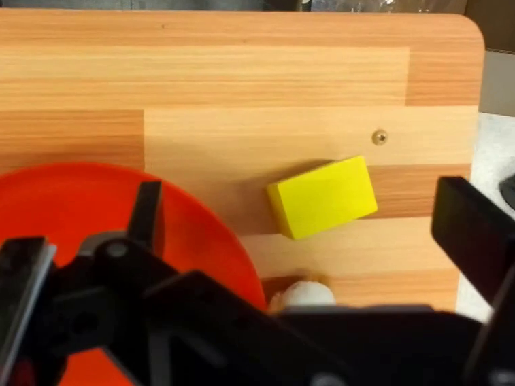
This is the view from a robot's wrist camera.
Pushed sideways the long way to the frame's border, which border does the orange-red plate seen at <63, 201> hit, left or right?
Right
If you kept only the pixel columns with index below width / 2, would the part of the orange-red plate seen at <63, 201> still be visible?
Yes
